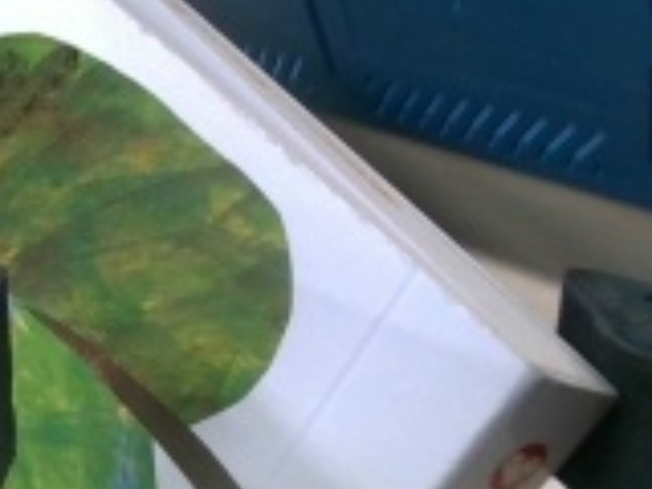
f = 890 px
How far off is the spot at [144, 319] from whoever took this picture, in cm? approximately 9.9 centimeters
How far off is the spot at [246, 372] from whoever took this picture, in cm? approximately 9.2 centimeters
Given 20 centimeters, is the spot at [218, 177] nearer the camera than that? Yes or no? yes
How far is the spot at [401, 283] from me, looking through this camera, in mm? approximately 86 millimeters
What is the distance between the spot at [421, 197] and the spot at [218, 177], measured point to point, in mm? approximately 124 millimeters
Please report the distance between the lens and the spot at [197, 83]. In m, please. approximately 0.100 meters
